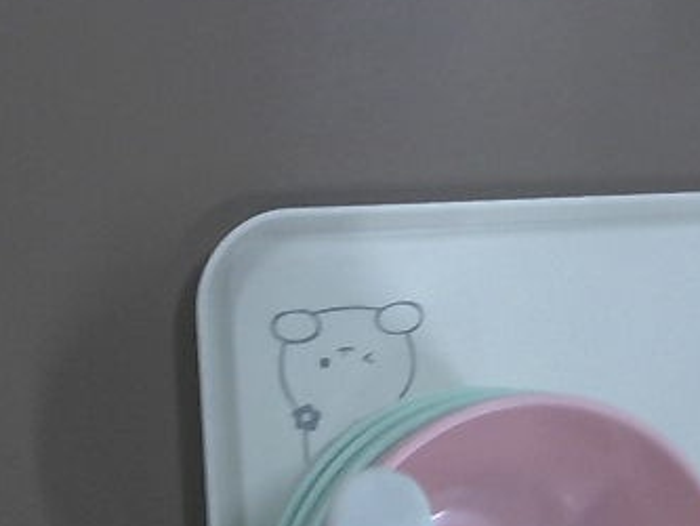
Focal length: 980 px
**Between the surface at <667, 163> and the surface at <268, 367>, which is at greater depth? Answer in a sentence.**
The farther one is the surface at <667, 163>.

**Say the depth of the surface at <211, 19>. Answer in a sentence.**
I'd say 353 millimeters.

**Estimate the distance that separates the surface at <116, 22> and the surface at <268, 367>. Tell me briefly.**
Straight line: 133 millimeters.

**Is the surface at <125, 156> at less than 200 millimeters from the camera? Return a boolean.**
false

**Could you estimate how far the surface at <62, 476> is from the camera? Tell me briefly.**
Estimated at 323 millimeters.

**Please tell me the depth of the surface at <385, 400> as seen from the camera. Answer in a sentence.**
It's 361 millimeters away.

**Now find how far the surface at <211, 19> is from the surface at <62, 476>. Tell me briefly.**
Around 168 millimeters, point to point.

